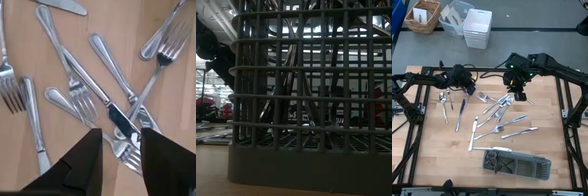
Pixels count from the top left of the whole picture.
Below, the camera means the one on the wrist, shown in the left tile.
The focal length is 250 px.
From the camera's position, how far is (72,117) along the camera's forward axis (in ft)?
1.192

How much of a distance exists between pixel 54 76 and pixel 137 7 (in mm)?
163

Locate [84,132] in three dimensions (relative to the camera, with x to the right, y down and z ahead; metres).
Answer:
(-0.020, 0.050, 0.362)

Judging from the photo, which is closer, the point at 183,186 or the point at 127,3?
the point at 183,186

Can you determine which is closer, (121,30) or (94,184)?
(94,184)

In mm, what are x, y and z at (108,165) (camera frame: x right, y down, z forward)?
(15, 96, 357)

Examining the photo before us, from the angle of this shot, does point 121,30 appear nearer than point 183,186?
No

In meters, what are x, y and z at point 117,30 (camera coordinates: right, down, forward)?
(0.030, -0.101, 0.377)

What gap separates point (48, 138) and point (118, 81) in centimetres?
13.1

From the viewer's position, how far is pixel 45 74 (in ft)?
1.210

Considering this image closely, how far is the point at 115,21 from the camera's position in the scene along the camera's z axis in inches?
14.91

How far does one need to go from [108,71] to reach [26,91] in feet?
0.400

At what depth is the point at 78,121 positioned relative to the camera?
0.363 m

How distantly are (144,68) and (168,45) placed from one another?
0.165 ft

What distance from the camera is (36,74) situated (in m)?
0.369

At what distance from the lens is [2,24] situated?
1.228 ft

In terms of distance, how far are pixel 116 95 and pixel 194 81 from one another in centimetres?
11.8

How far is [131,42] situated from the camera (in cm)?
37.6

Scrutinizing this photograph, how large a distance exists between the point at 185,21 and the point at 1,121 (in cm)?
31.1

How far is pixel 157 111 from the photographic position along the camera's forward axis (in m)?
0.366

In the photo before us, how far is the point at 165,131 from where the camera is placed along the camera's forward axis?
36.4 centimetres
